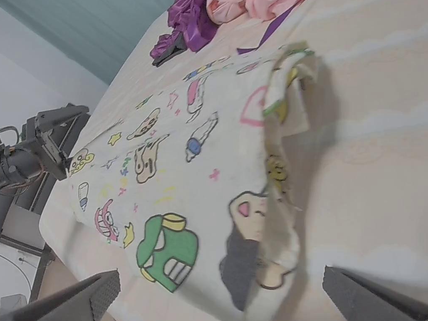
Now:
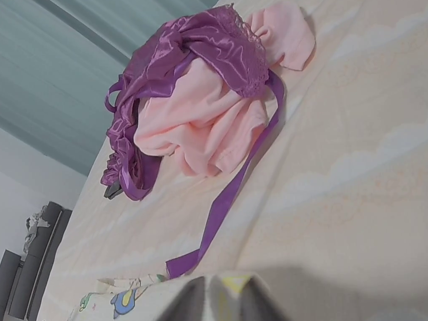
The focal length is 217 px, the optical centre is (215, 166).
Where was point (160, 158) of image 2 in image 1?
[219, 24]
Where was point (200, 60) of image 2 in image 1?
out of view
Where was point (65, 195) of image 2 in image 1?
[84, 98]
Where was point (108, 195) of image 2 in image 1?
[156, 62]
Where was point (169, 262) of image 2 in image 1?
[236, 49]
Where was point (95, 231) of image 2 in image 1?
[139, 90]
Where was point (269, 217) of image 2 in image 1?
[305, 22]
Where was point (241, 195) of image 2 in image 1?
[289, 17]
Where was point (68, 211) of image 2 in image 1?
[86, 115]
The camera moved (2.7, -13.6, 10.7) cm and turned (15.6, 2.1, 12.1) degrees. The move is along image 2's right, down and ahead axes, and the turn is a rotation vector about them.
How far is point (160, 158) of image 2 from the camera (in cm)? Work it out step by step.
In image 1: (219, 24)
Lens distortion: too large to triangulate
Depth by eye ≈ 30.5 cm
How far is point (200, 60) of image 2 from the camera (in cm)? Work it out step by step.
In image 1: out of view, so can't triangulate
Depth by eye ≈ 19.4 cm
